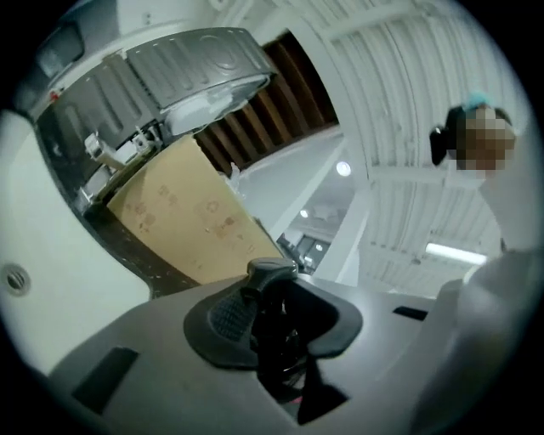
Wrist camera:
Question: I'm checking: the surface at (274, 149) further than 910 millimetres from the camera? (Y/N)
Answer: Y

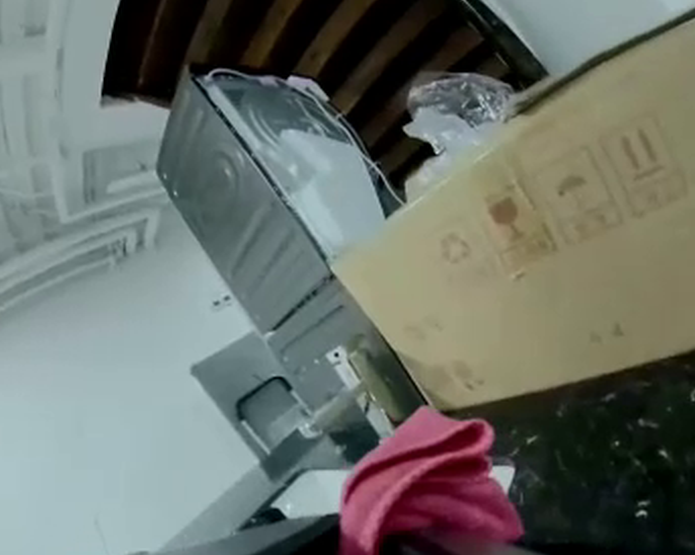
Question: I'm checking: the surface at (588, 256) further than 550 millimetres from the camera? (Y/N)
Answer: N

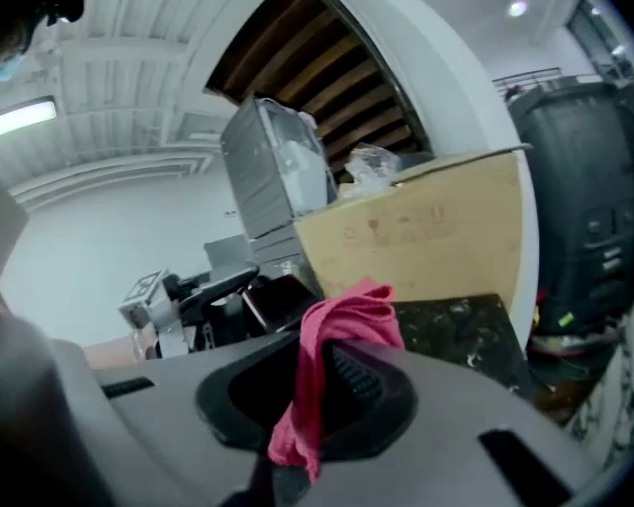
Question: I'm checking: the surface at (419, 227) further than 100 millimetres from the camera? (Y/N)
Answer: Y

